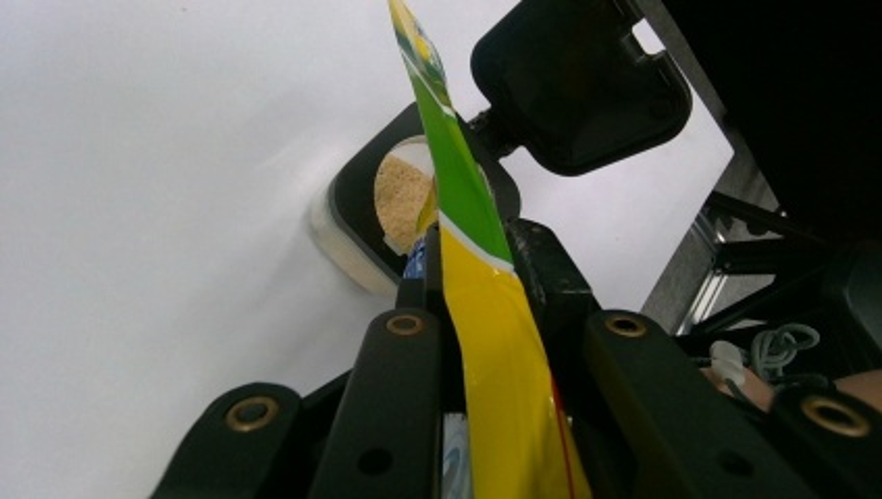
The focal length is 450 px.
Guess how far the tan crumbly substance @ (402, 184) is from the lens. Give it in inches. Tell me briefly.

Looking through the camera, the tan crumbly substance @ (402, 184) is about 7.7 in away.

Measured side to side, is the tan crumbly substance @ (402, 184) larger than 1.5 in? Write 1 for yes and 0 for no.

0

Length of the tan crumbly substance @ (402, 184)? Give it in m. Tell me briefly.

At full length, the tan crumbly substance @ (402, 184) measures close to 0.034 m.

